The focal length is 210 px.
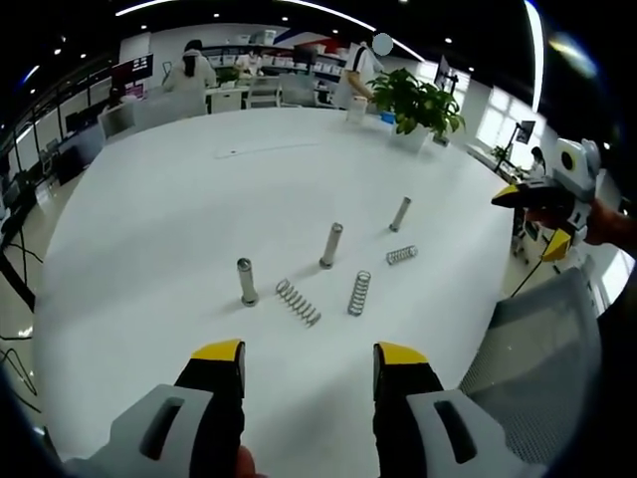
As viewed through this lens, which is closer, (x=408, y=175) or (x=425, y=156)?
(x=408, y=175)

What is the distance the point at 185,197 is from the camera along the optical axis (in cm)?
29.7

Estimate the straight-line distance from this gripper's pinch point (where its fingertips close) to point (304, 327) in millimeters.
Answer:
75

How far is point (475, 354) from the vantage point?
0.585 feet

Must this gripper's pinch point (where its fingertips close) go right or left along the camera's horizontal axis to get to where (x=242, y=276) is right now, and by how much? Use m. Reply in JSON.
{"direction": "left", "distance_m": 0.060}

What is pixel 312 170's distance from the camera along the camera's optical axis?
412mm

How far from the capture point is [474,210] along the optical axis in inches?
17.93

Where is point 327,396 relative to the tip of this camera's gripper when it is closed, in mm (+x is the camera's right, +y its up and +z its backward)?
(9, -66, -29)

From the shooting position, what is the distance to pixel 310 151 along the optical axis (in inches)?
19.39

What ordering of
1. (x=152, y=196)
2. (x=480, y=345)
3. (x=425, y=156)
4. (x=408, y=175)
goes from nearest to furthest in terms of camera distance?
(x=480, y=345) → (x=152, y=196) → (x=408, y=175) → (x=425, y=156)

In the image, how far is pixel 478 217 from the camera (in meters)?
0.433

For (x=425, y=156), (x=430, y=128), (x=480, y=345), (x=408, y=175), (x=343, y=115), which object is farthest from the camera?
(x=343, y=115)

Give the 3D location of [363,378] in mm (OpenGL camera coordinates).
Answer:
(45, -117, -159)

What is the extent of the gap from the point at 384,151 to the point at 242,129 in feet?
1.549

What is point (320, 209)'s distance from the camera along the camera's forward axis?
0.320m

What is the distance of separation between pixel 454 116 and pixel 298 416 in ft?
2.967

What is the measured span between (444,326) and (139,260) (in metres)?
0.386

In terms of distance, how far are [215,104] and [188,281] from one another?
9.489 ft

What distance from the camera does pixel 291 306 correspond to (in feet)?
0.661

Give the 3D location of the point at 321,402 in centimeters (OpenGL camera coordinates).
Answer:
(0.7, -12.8, -14.0)

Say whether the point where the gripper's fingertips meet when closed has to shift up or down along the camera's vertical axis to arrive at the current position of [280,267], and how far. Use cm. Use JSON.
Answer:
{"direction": "up", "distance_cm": 3.7}

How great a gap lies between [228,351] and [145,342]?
0.146 m

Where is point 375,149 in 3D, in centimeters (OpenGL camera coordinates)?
(20.3, 32.0, -60.9)

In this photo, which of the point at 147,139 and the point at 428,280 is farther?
the point at 147,139

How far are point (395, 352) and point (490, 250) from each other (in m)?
0.427

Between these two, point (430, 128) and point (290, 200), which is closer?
point (290, 200)

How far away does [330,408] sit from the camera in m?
0.137
